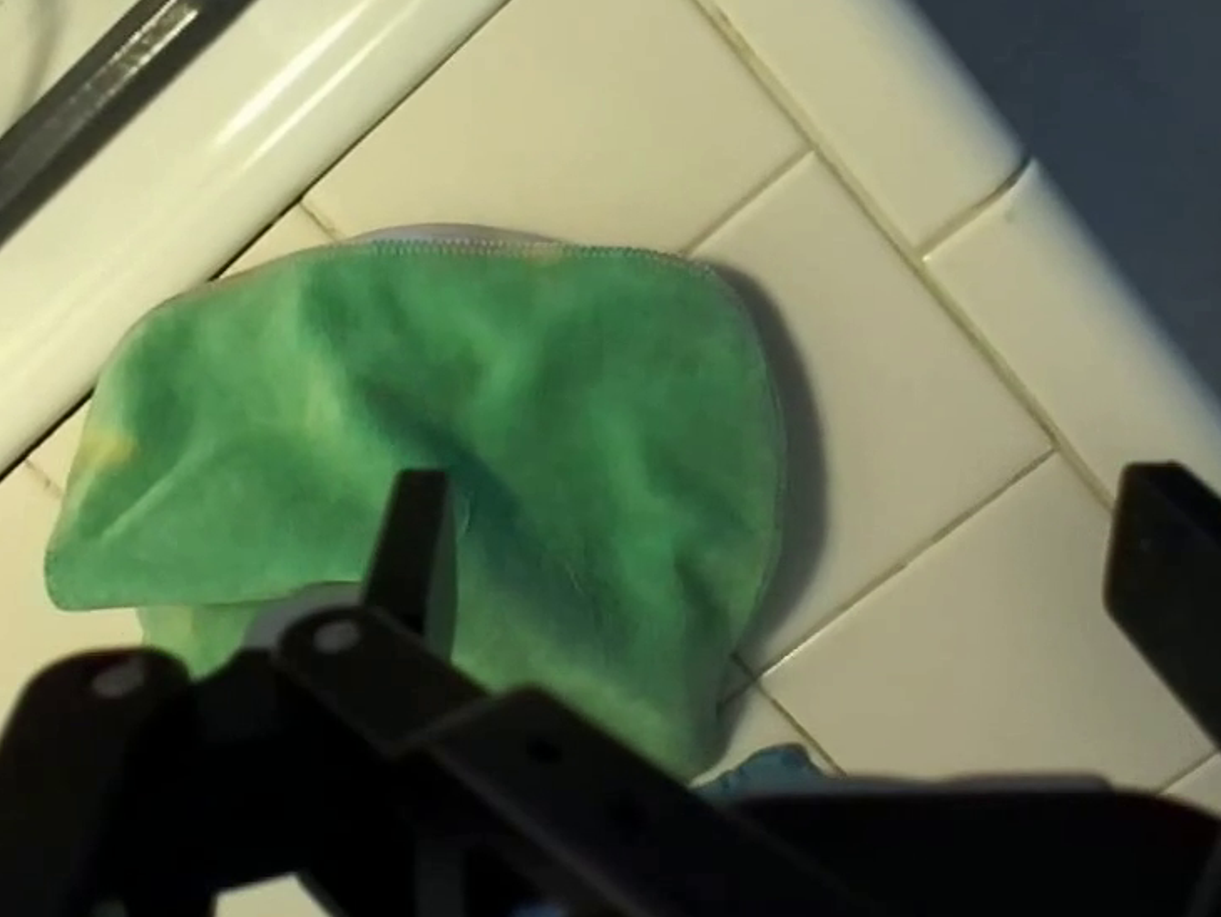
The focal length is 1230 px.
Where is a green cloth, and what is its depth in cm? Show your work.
Pixel: (532, 365)
Opposite edges: (96, 393), (778, 537)
Span in pixels = √((778 − 96)² + (537 − 393)²) = 697 px
Actual span ≈ 18.3 cm
Distance from the camera = focal length × actual span ÷ span in pixels = 1230 × 18.3 ÷ 697 = 32.3 cm
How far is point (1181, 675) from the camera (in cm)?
14.3
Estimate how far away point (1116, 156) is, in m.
1.290
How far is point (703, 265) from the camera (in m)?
0.315
